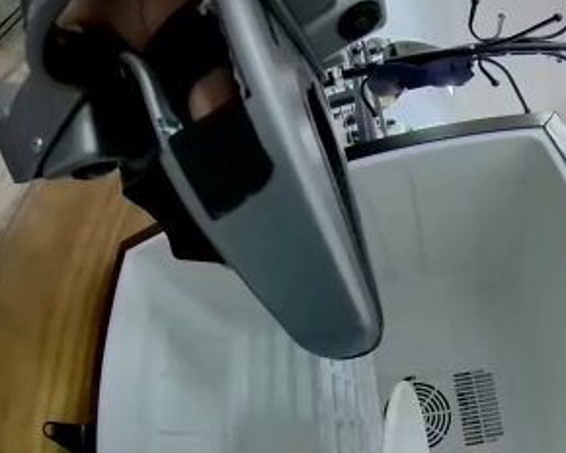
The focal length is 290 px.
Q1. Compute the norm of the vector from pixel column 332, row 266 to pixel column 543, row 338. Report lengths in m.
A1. 0.274 metres

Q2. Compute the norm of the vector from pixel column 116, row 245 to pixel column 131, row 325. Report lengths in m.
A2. 0.100 metres

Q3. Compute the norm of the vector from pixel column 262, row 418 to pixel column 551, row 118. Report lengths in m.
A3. 0.446 metres

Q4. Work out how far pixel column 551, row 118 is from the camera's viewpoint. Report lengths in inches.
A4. 7.5 inches

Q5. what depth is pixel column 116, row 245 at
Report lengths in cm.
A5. 34.6 centimetres

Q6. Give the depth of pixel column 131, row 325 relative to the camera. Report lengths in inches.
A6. 11.5 inches

